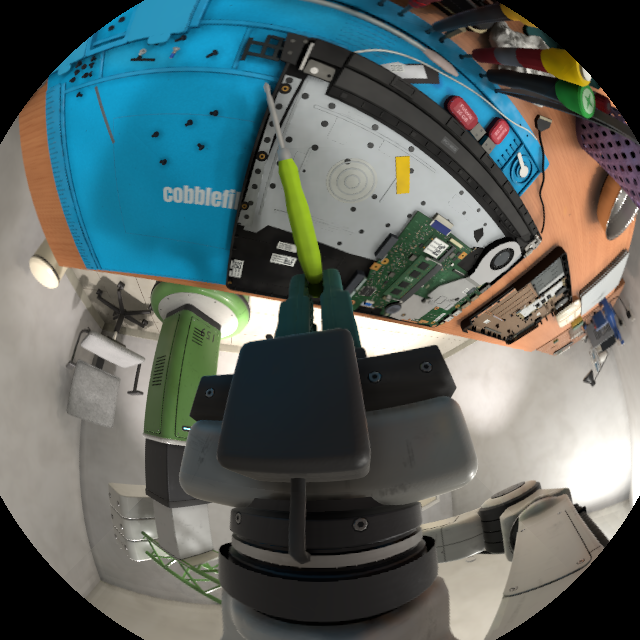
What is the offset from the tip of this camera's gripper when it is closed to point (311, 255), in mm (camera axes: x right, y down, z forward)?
(-4, -16, -28)

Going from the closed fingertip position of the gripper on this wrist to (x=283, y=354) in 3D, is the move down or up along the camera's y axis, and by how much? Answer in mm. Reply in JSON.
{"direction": "down", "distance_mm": 32}

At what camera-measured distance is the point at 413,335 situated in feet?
7.18

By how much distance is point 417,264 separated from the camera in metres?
0.21

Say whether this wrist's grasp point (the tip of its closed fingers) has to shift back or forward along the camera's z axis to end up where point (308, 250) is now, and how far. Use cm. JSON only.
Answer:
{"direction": "back", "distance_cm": 3.0}

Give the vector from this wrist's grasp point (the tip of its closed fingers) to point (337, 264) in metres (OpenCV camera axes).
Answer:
(0.019, -0.031, 0.053)

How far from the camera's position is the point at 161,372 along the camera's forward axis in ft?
1.68

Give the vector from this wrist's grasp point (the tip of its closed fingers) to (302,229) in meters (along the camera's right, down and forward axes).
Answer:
(-0.008, -0.029, -0.038)

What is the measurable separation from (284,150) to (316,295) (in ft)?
0.31

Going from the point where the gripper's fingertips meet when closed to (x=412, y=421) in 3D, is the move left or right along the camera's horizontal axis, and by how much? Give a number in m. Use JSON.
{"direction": "right", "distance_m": 0.027}

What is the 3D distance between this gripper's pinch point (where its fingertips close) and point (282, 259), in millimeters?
62

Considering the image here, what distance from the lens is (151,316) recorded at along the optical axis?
148.5 centimetres

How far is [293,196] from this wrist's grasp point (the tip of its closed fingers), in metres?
0.07

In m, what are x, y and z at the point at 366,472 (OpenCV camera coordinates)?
(0.010, 0.034, 0.040)

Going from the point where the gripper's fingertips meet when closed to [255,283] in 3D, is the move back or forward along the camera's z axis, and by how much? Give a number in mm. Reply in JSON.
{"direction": "forward", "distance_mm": 66}

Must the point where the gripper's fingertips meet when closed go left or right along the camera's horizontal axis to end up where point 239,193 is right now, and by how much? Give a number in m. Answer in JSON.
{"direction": "left", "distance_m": 0.059}

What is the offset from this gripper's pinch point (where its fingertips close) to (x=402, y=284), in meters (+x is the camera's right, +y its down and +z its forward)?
(0.094, -0.017, 0.075)

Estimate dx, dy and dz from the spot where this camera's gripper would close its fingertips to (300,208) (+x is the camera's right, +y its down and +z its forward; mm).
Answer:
(-9, -38, -46)
